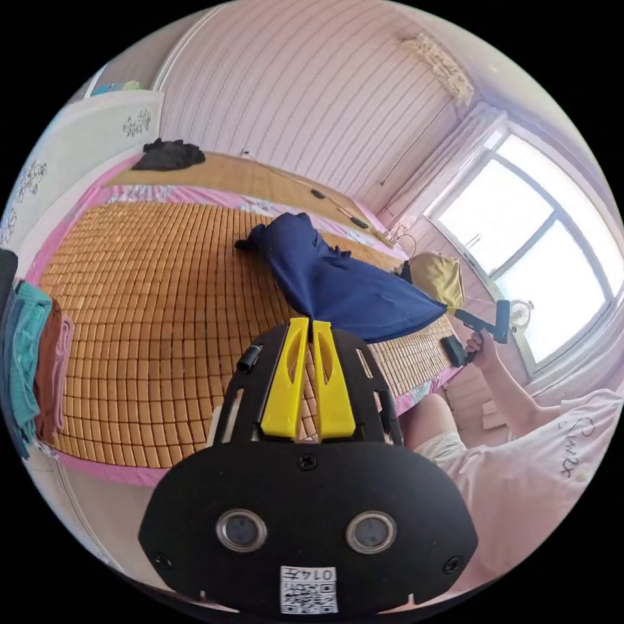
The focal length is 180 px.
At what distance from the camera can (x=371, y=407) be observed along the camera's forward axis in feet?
0.22

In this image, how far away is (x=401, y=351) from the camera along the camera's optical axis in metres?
0.72

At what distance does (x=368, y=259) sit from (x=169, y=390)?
1132 millimetres

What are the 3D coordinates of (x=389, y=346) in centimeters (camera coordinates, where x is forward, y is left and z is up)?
(69.4, -30.3, -11.4)

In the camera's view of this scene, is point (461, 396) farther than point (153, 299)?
Yes

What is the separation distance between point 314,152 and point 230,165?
3.063 ft

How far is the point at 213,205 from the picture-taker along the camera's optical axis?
2.171 ft

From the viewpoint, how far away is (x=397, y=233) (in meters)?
2.15

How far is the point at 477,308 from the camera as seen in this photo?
4.822 feet

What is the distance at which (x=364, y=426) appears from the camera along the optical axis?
61mm

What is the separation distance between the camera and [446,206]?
1.77 meters

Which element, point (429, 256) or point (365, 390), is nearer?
point (365, 390)

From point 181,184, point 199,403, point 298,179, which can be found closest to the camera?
point 199,403

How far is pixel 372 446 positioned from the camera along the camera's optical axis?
0.161ft

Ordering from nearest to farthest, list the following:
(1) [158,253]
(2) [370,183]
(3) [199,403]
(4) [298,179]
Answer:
(3) [199,403], (1) [158,253], (4) [298,179], (2) [370,183]

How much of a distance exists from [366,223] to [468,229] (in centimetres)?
141.7

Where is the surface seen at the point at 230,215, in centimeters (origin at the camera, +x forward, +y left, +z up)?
(67.8, 36.3, 44.5)

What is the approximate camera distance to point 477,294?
4.849ft

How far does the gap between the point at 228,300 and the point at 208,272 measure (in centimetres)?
11.6

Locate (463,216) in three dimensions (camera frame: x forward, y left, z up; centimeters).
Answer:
(163.2, -188.4, 127.0)

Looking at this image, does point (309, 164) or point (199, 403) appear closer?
point (199, 403)

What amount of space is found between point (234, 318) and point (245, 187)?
950mm

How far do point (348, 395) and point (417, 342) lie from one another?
91.4 centimetres
